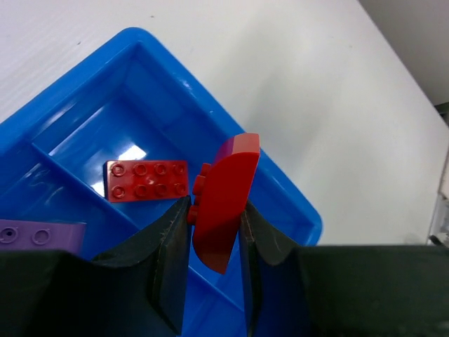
What's the sideways correction so the jaws line up with the purple lego at column 19, row 235? -> Looks like 11.2 centimeters to the left.
